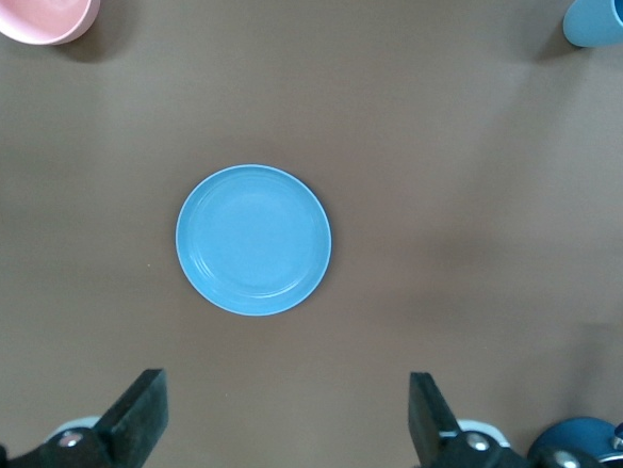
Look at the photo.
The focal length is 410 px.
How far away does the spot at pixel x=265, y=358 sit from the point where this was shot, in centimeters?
Approximately 58.7 cm.

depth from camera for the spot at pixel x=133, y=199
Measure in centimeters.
Approximately 54.3 cm.

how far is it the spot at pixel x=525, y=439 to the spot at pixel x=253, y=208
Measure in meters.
Approximately 0.526 m.

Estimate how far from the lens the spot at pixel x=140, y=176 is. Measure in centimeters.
Approximately 53.6 cm.

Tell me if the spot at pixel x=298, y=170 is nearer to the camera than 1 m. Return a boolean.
True

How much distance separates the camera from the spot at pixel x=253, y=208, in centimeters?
Approximately 53.8 cm.

